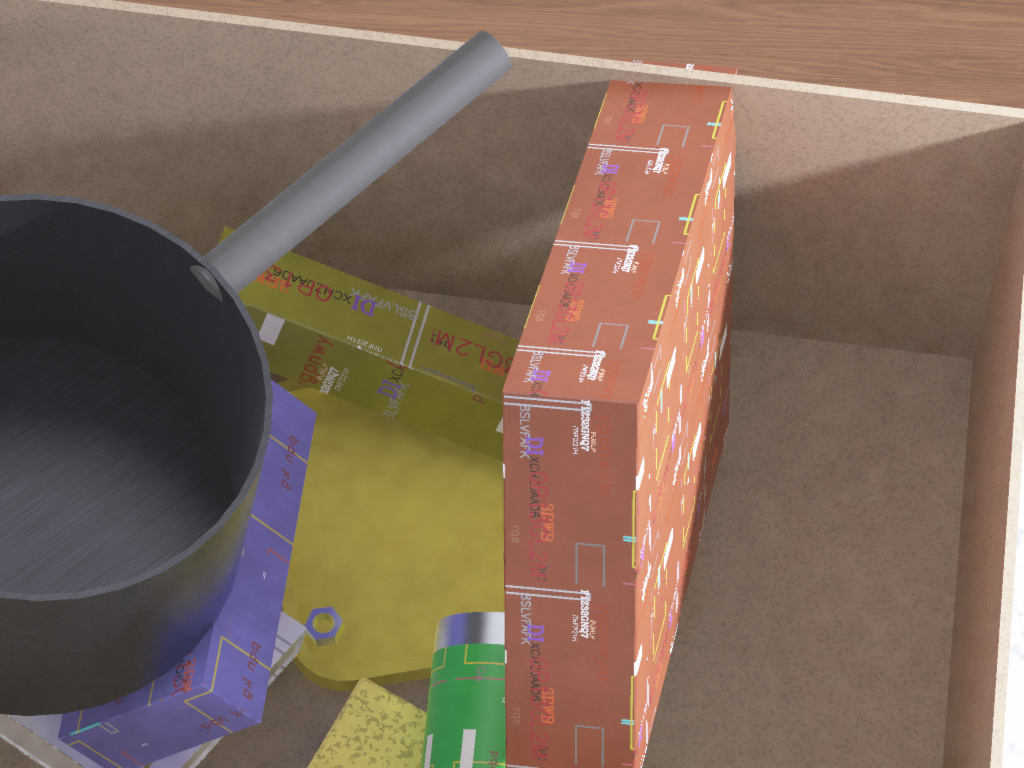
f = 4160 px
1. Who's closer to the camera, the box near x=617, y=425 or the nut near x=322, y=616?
The box
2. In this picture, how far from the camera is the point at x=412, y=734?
1.94 m
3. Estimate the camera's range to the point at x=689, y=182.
1.85 m
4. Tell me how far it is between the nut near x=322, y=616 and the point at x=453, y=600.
0.07 m
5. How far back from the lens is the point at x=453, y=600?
2.03 m
